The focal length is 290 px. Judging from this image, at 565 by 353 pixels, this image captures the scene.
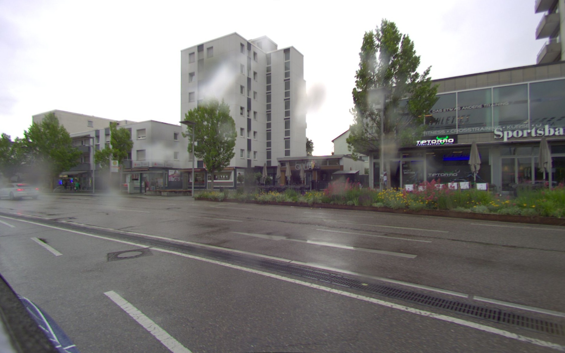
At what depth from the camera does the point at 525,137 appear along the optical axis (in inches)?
686

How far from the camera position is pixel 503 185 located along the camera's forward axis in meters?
18.9

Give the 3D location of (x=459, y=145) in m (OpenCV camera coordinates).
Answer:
(12.15, -1.97, 19.67)

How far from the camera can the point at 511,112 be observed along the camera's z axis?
18.4 metres

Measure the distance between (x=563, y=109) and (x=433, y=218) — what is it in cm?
1480

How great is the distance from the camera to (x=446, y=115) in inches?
795

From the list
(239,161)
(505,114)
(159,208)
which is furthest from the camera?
(239,161)

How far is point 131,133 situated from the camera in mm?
40339

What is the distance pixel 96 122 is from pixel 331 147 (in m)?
51.4

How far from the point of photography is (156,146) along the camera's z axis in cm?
3919

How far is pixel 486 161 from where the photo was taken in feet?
63.2

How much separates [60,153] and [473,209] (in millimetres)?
47949

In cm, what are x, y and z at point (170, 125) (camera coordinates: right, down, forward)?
(-1510, -686, 4128)

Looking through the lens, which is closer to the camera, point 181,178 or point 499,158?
point 499,158

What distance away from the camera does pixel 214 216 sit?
11.9m

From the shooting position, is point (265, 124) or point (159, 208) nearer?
point (159, 208)

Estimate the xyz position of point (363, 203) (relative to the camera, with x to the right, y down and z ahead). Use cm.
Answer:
(376, 121, 1293)

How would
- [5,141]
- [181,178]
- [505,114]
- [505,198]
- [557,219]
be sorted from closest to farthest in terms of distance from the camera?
1. [557,219]
2. [505,198]
3. [505,114]
4. [181,178]
5. [5,141]

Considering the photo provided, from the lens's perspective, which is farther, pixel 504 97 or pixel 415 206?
pixel 504 97

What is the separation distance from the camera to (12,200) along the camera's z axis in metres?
26.0

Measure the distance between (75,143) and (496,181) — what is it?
58505 millimetres

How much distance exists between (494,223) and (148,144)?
38.4 meters

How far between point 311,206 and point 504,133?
13.3 m
